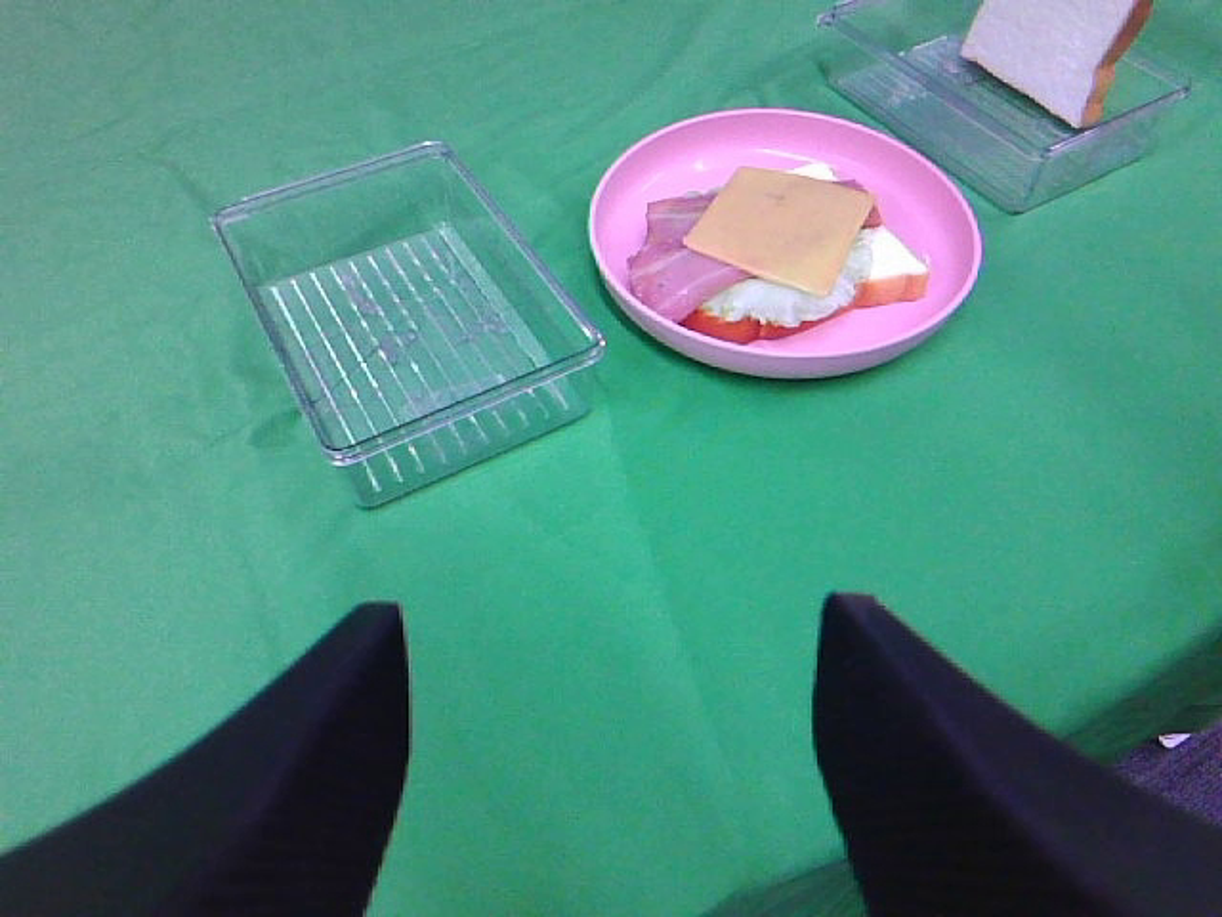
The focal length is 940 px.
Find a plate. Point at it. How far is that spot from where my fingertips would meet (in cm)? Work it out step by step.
Where the fingertips would meet: at (606, 664), depth ≈ 12.1 cm
Plate: at (694, 153), depth ≈ 57.4 cm
Forward = object depth - fingertip depth = 57.4 - 12.1 = 45.3 cm
Right of the fingertips ≈ 5.3 cm
Down from the fingertips ≈ -19.2 cm
Total distance = √(forward² + right² + down²) = √(45.3² + 5.3² + (-19.2)²) = 49.5 cm
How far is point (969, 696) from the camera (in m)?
0.09
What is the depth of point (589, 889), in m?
0.33
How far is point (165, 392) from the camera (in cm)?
47.6
